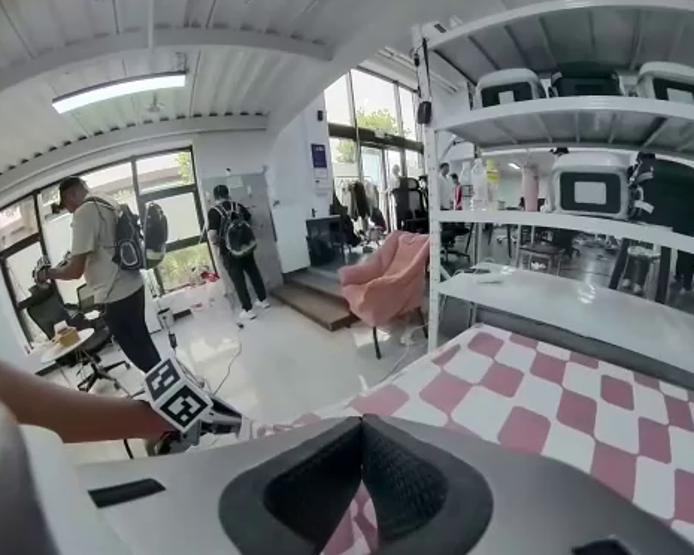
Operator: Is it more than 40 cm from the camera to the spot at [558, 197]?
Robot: Yes
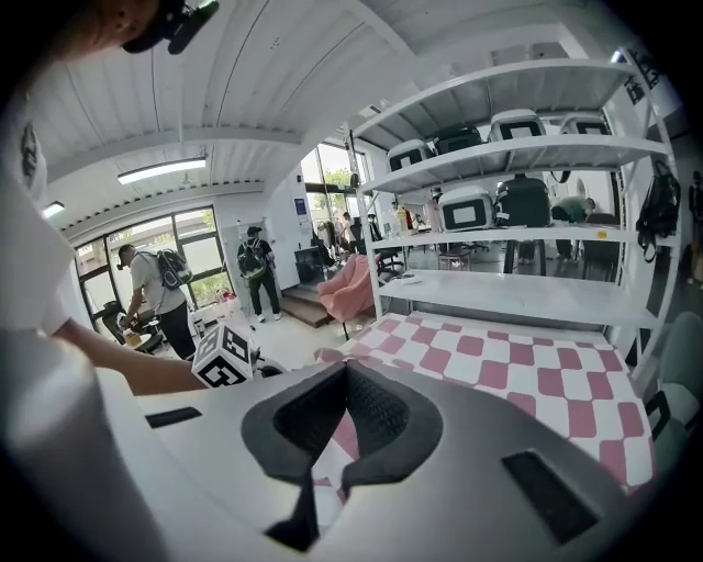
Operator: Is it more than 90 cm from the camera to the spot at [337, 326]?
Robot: Yes
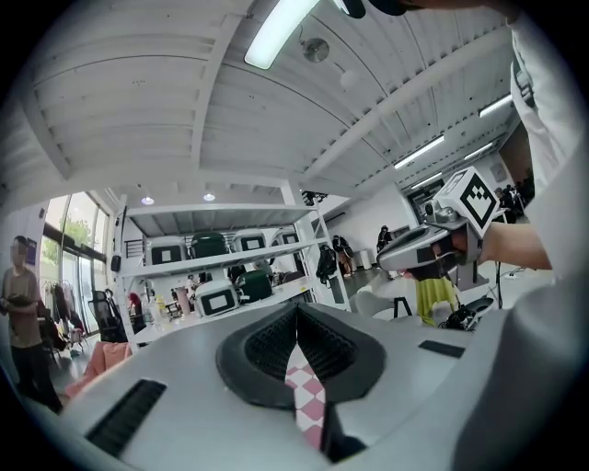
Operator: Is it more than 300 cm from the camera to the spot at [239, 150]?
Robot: No
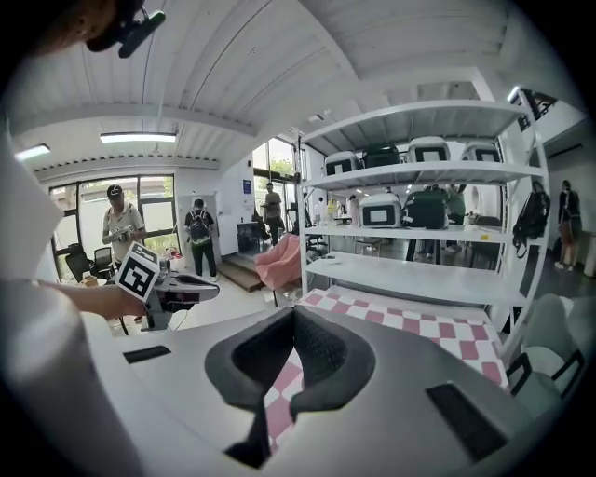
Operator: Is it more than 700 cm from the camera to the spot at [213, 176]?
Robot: No
